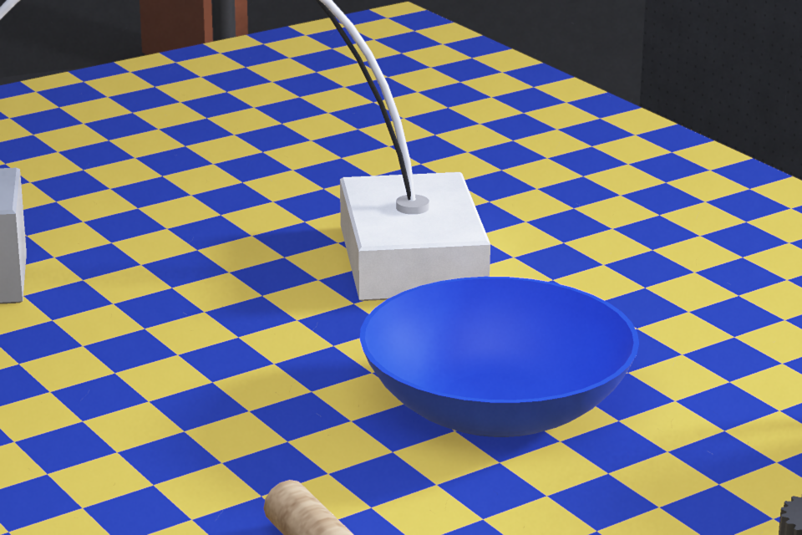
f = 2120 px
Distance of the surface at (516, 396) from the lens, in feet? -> 4.0 feet.
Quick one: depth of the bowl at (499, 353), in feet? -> 4.1 feet.
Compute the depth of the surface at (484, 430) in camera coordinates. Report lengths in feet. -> 3.7 feet.
